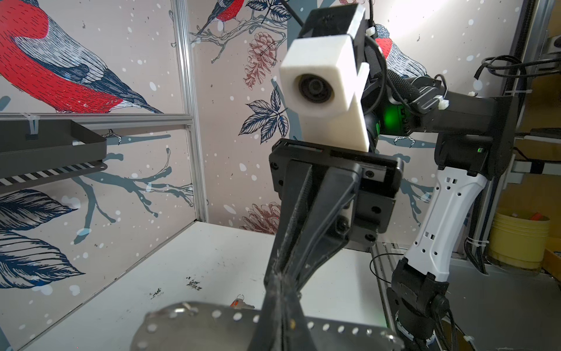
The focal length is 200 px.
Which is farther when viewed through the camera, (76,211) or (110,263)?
(110,263)

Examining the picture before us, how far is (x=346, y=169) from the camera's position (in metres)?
0.133

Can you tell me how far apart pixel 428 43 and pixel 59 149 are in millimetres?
863

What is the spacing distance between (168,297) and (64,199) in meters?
0.339

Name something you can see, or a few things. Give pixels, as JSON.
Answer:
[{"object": "red-tagged key", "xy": [240, 304]}]

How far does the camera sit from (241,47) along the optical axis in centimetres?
68.4

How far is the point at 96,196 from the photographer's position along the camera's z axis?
1.777ft

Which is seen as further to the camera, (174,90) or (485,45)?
(174,90)

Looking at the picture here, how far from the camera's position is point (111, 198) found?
0.577 metres

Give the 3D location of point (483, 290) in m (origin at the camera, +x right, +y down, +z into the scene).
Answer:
(0.544, 0.296, 0.524)

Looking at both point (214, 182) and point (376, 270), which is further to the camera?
point (214, 182)

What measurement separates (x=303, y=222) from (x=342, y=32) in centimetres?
10.1

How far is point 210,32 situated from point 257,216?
67.5 cm

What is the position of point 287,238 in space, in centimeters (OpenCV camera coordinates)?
(0.5, 3.8, 11.9)

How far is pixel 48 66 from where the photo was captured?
0.437 meters

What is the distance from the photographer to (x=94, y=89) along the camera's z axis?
519mm

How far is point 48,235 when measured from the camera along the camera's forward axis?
0.457 metres

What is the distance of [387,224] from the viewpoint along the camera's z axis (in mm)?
149
